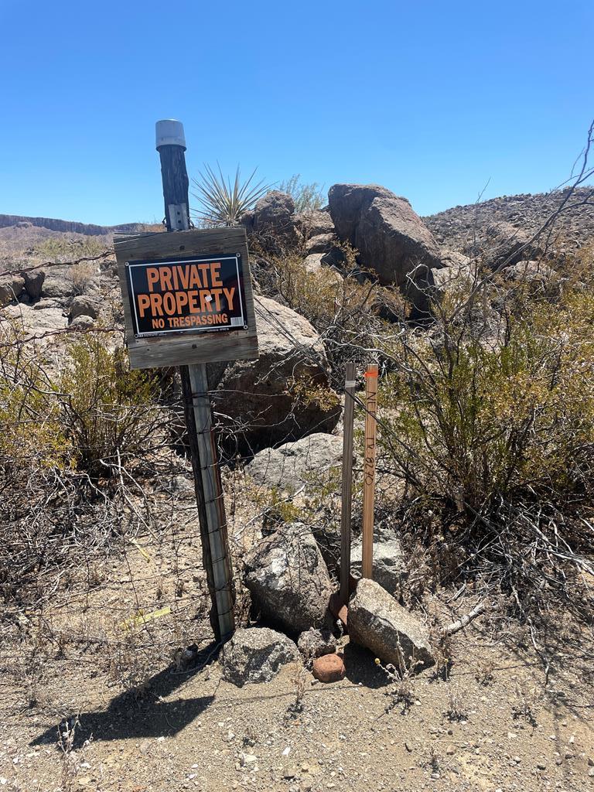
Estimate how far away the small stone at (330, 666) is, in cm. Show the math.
Edges: (312, 668), (345, 668)
Physical size ≈ 16.9 cm
Size in the image = 345 - 312 = 33 px
Focal length ≈ 560 px
Depth = focal length × physical size / size in the image = 560 × 16.9 / 33 = 286.8 cm
